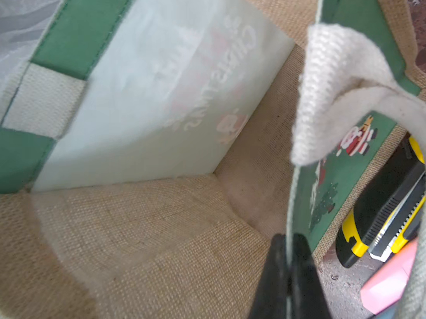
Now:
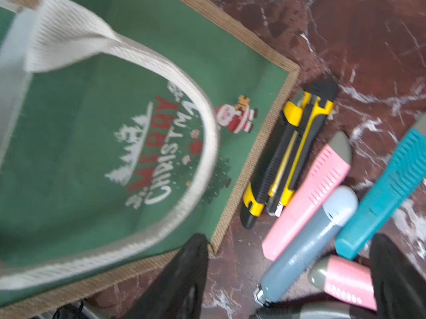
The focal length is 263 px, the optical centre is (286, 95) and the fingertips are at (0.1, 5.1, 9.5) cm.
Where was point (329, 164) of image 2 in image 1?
out of view
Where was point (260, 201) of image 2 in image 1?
[366, 242]
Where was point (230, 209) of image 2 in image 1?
[329, 237]
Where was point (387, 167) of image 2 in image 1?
out of view
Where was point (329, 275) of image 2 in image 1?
out of view
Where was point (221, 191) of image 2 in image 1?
[323, 218]
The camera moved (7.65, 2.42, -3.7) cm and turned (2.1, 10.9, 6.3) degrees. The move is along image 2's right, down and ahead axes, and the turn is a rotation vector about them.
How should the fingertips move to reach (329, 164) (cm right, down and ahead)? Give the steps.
Same point in image 1: out of view, so can't triangulate
Estimated depth: about 28.2 cm
Right of the camera: about 4.7 cm
Down from the camera: about 6.9 cm
Offset = (right, down, depth) - fingertips = (4.7, 6.9, 28.2) - (0.1, 5.1, 9.5) = (4.6, 1.8, 18.7) cm
Would the fingertips close on that exact spot? no
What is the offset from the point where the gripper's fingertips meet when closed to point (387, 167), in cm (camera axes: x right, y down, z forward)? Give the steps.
Same point in image 1: out of view, so can't triangulate
Estimated depth: about 26.1 cm
Right of the camera: about 10.1 cm
Down from the camera: about 6.7 cm
Offset = (right, down, depth) - fingertips = (10.1, 6.7, 26.1) - (0.1, 5.1, 9.5) = (10.0, 1.6, 16.6) cm
Would the fingertips close on that exact spot? no
